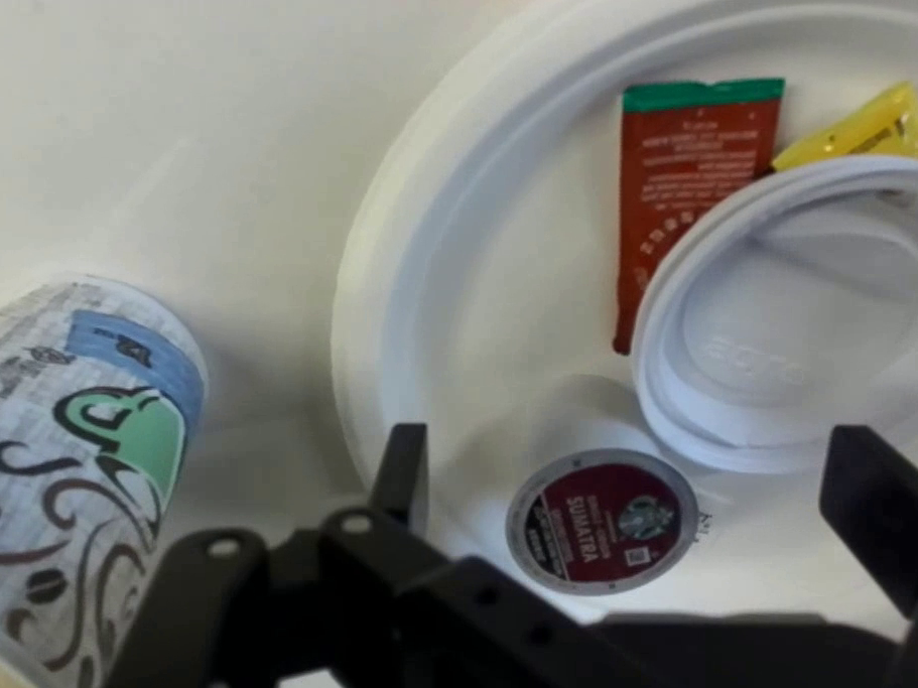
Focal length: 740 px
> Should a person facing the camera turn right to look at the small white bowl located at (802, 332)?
no
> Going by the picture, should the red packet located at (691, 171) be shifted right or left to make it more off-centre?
right
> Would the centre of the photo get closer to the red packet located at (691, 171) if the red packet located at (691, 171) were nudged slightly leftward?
yes
